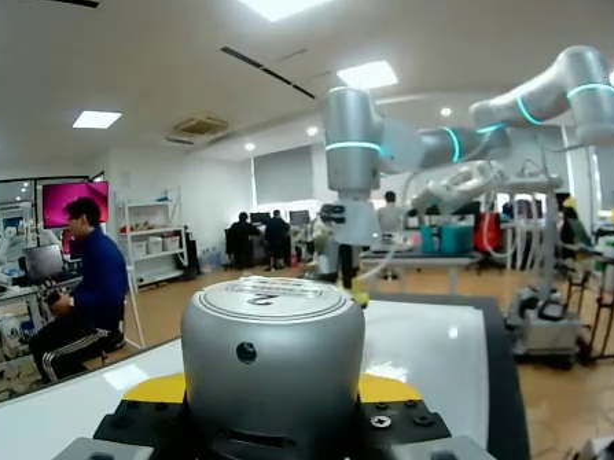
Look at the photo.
> Is the distance from the camera to point (96, 260) greater than the distance to point (77, 144)? Answer yes or no.
no
> Estimate, in the real 3D scene, the distance from point (404, 265) to point (521, 208). (in feet) Just the number.
12.4
> Of point (418, 58) and point (161, 172), is the latter farther from the camera? Answer yes or no.
yes
> Estimate the distance from the camera to point (404, 265). (in feet) Just the number.
5.2
> In terms of depth, which comes first from the camera: point (521, 208) or point (225, 209)?
point (521, 208)
> How far are point (161, 172) and point (418, 58) from each other in feet? Just the number.
15.1
